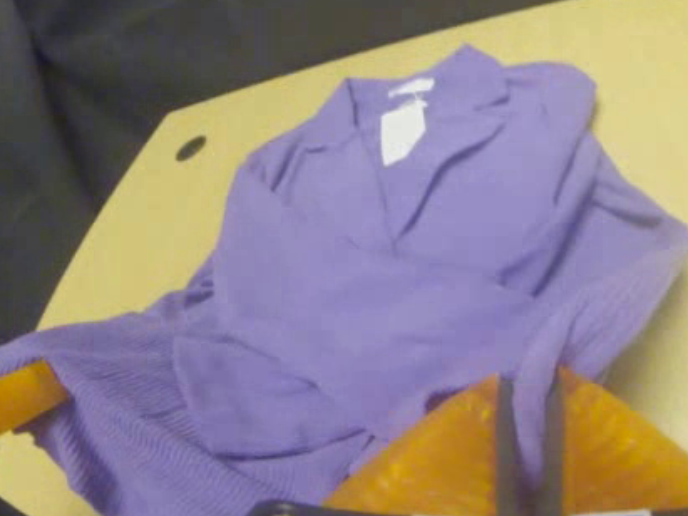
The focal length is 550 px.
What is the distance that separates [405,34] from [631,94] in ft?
1.218

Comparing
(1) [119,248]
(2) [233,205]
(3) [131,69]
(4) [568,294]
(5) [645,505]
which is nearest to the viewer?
(5) [645,505]

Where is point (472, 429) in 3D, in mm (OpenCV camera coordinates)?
(28, 48, 124)

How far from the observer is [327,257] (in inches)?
16.45

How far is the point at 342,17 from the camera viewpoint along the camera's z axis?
67.9 cm

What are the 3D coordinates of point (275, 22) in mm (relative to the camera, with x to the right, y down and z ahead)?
(-120, -374, 718)

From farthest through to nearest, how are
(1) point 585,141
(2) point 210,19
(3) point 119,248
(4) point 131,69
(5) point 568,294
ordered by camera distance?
1. (4) point 131,69
2. (2) point 210,19
3. (3) point 119,248
4. (1) point 585,141
5. (5) point 568,294

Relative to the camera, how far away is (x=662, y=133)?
359mm

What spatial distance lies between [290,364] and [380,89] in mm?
379

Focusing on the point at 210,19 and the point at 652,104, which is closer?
the point at 652,104

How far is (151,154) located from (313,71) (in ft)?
0.925

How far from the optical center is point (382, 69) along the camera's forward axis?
0.634m

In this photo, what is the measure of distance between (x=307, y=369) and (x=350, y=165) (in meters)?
0.243

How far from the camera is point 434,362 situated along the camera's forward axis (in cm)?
30.7

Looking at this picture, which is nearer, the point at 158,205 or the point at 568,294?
the point at 568,294

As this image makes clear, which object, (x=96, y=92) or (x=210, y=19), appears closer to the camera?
(x=210, y=19)

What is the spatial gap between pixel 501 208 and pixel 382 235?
0.096 metres

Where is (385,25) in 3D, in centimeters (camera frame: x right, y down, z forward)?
(4.3, -35.4, 67.1)

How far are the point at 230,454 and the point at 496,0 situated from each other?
63.8cm

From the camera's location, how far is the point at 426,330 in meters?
0.320

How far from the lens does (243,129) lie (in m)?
0.681

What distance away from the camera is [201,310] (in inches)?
17.49

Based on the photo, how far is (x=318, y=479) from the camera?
28.4 cm
